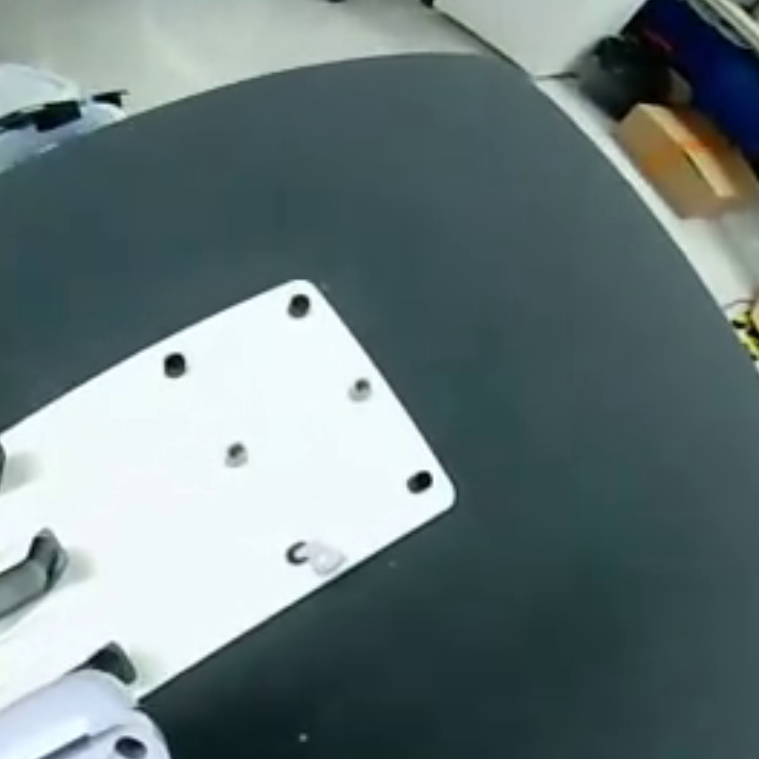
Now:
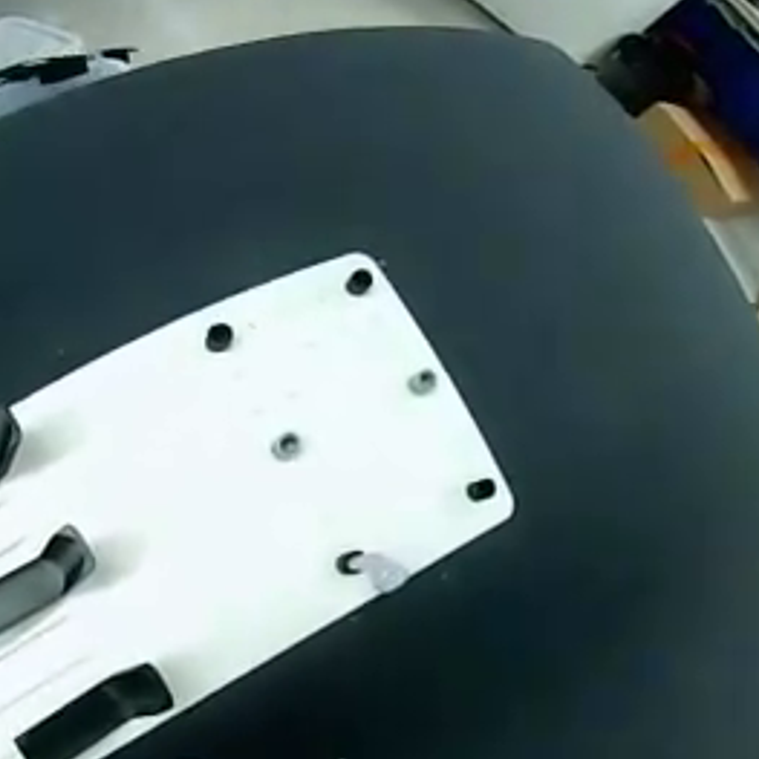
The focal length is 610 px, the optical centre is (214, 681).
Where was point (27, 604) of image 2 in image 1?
[15, 598]
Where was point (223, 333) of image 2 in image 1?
[178, 361]
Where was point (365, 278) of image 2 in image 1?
[303, 301]
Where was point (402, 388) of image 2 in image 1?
[341, 396]
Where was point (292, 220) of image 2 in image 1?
[241, 255]
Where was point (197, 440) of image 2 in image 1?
[158, 454]
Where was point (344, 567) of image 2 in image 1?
[292, 557]
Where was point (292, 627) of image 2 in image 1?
[246, 613]
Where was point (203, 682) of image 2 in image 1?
[167, 665]
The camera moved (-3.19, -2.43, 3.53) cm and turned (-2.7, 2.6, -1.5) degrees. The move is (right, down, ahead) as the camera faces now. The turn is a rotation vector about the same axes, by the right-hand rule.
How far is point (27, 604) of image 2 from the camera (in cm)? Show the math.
In image 1: (15, 598)
Lens distortion: too large to triangulate
Estimated depth ≈ 23.5 cm
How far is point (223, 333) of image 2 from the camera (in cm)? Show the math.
In image 1: (178, 361)
Lens distortion: too large to triangulate
Estimated depth ≈ 24.2 cm
